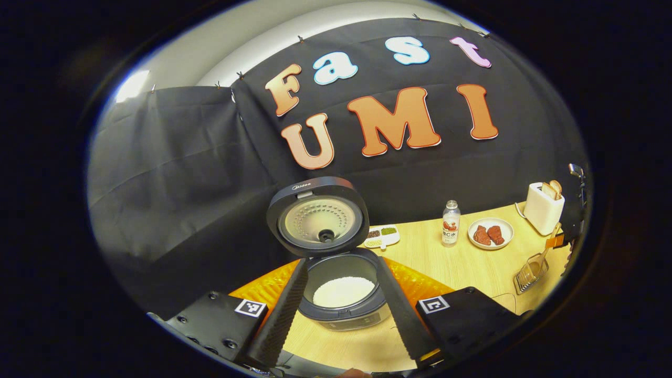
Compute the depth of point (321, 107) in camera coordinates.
72.9 centimetres, roughly.
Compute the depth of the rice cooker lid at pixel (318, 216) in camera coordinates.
37.7 centimetres, roughly.
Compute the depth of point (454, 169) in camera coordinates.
58.5 centimetres, roughly.
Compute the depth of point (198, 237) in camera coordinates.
52.0 centimetres, roughly.
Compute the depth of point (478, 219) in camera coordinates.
51.4 centimetres, roughly.
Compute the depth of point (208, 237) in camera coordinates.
56.7 centimetres, roughly.
